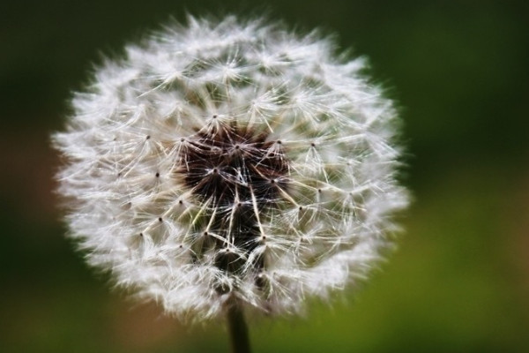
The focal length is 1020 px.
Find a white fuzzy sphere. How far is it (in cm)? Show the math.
Position in the image: (231, 168)
Edges: (64, 165), (395, 173)
Apparent size = sqrt((395 - 64)^2 + (173 - 165)^2) = 331 px
True size: about 4.2 cm
Distance from the camera = focal length * true size / apparent size = 1020 * 4.2 / 331 = 12.9 cm
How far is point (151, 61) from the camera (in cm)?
13.8
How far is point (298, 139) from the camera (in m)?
0.130
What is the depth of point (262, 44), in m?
0.140
